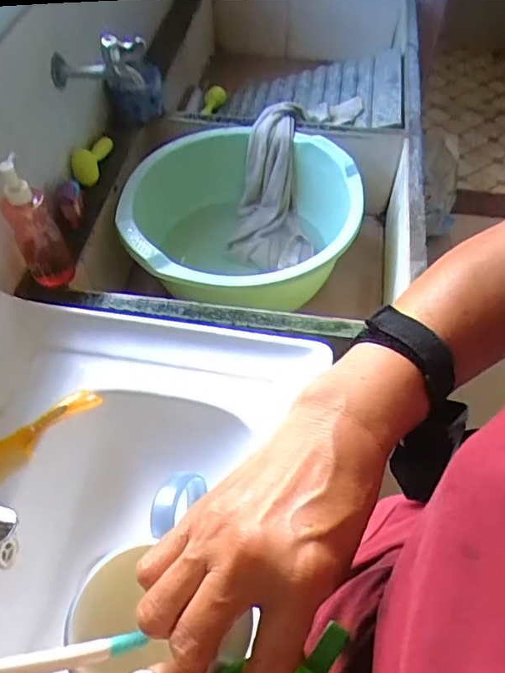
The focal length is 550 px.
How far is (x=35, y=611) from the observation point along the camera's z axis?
61.1cm

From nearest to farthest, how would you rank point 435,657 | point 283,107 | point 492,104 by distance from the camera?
point 435,657 < point 283,107 < point 492,104

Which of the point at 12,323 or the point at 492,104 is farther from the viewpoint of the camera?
the point at 492,104

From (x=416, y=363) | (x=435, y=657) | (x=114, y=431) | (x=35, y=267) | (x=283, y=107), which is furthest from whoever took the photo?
(x=283, y=107)

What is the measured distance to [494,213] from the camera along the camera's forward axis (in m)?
1.997

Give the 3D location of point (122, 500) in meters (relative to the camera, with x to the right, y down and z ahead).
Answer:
(-0.158, 0.199, 0.662)

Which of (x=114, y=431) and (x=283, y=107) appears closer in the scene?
(x=114, y=431)

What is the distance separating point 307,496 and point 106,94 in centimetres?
87.9

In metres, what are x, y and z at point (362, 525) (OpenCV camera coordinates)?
(0.050, 0.087, 0.248)

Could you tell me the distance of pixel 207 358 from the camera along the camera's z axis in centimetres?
69.2

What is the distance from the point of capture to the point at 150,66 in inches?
36.97

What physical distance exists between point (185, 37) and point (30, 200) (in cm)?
57.8

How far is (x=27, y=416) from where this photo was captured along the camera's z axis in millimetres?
667

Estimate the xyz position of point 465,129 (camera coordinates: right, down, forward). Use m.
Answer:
(0.827, -0.804, 2.127)

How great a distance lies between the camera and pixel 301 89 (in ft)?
3.818

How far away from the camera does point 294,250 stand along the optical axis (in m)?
1.025

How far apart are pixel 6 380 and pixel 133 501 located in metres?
0.215

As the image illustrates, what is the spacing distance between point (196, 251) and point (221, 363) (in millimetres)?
412

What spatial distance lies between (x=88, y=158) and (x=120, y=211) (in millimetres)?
106

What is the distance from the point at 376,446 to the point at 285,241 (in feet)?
2.532

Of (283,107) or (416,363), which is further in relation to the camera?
(283,107)

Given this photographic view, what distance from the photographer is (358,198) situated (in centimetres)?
93.2

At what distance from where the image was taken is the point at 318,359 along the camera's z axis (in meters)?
0.675
